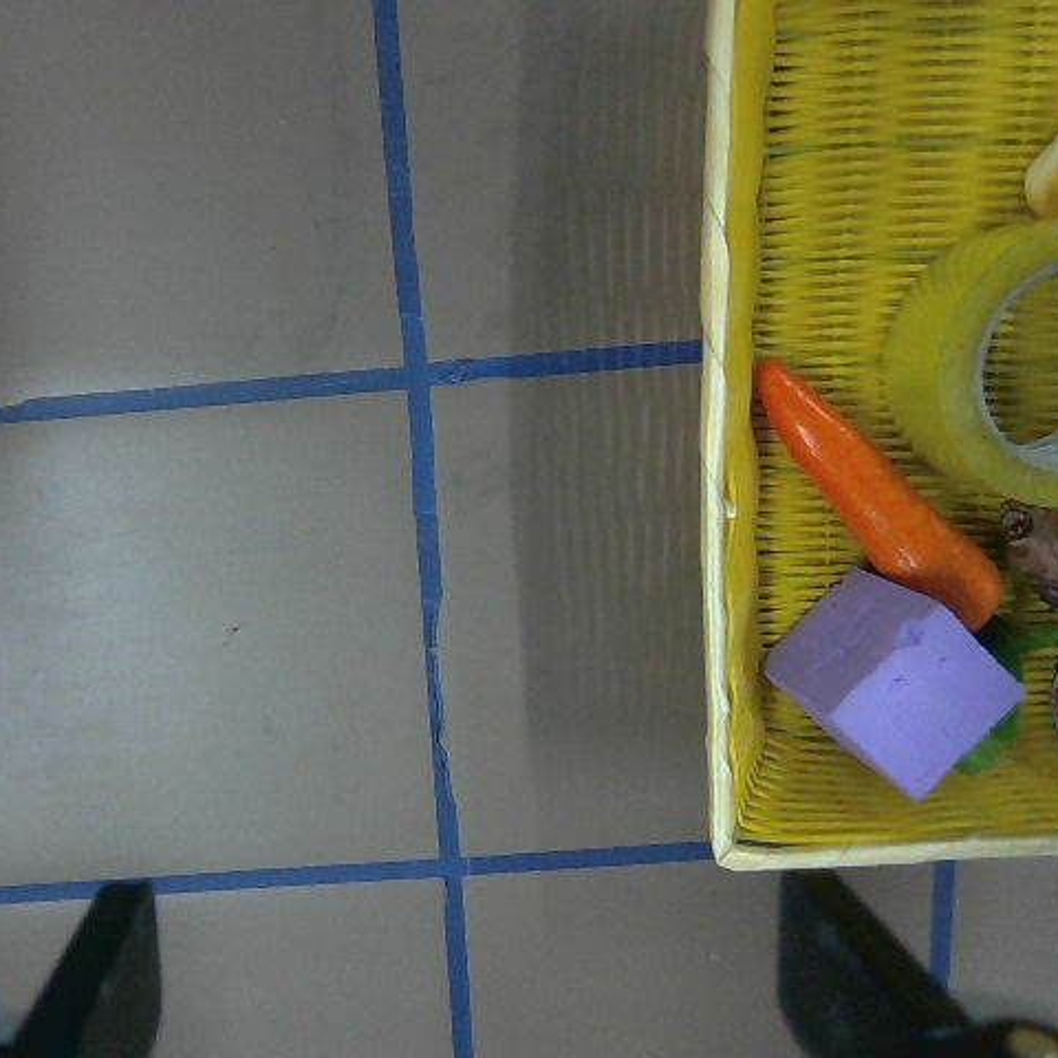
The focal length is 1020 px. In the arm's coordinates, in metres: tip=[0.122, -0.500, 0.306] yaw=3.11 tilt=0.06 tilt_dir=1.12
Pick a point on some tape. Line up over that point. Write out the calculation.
Tape: at (962, 296)
Where the gripper would land: (432, 554)
Offset right in the picture ≈ 0.205 m
Offset up in the picture ≈ 0.107 m
Picture right, in the arm's axes = (cos(yaw), sin(yaw)) = (cos(3.11), sin(3.11)) = (-1.000, 0.032)
Picture up, in the arm's axes = (-sin(yaw), cos(yaw)) = (-0.032, -1.000)
Move = offset right · picture right + offset up · picture up = 0.205 · (-1.000, 0.032) + 0.107 · (-0.032, -1.000) = (-0.208, -0.100) m
New position = tip + move = (0.122, -0.500) + (-0.208, -0.100) = (-0.086, -0.600) m
Distance to move = √((-0.208)² + (-0.100)²) = 0.231 m
Lined up to begin with (within 0.02 m)? 0.231 ≥ 0.02, so no
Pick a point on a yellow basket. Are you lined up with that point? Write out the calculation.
Yellow basket: at (873, 137)
Where the gripper would land: (432, 554)
Offset right in the picture ≈ 0.180 m
Offset up in the picture ≈ 0.172 m
Picture right, in the arm's axes = (cos(yaw), sin(yaw)) = (cos(3.11), sin(3.11)) = (-1.000, 0.032)
Picture up, in the arm's axes = (-sin(yaw), cos(yaw)) = (-0.032, -1.000)
Move = offset right · picture right + offset up · picture up = 0.180 · (-1.000, 0.032) + 0.172 · (-0.032, -1.000) = (-0.186, -0.166) m
New position = tip + move = (0.122, -0.500) + (-0.186, -0.166) = (-0.064, -0.666) m
Distance to move = √((-0.186)² + (-0.166)²) = 0.249 m
Lined up (within 0.02 m)? 0.249 ≥ 0.02, so no
